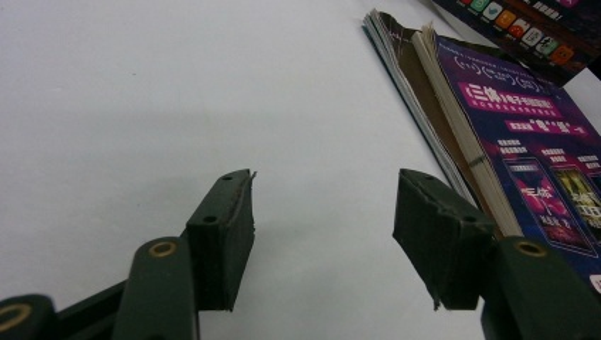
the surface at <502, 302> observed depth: 61 millimetres
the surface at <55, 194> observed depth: 106 millimetres
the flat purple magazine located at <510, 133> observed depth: 224 millimetres
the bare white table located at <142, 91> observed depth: 141 millimetres
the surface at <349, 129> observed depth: 181 millimetres
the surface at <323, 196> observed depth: 148 millimetres
